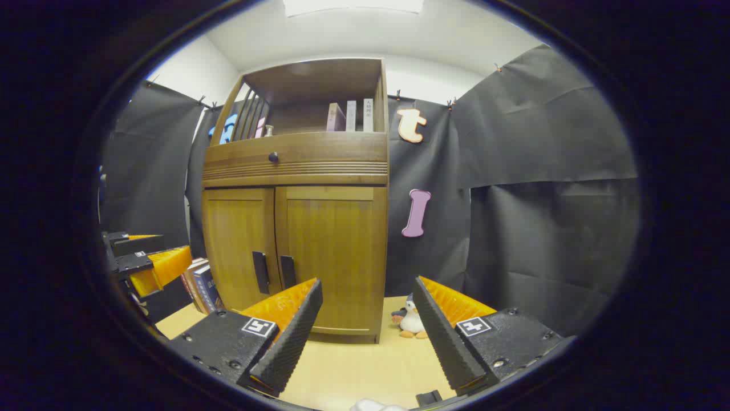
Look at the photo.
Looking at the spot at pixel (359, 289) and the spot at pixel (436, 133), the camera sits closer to the spot at pixel (359, 289).
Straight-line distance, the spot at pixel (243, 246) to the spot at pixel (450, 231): 106.9 centimeters.
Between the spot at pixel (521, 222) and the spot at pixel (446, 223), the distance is 50.9 centimeters.
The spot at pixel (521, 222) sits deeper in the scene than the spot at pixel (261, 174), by 14.4 centimeters.
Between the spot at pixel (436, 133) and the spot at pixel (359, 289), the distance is 109.1 centimeters.
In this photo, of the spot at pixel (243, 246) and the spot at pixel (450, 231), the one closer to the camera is the spot at pixel (243, 246).
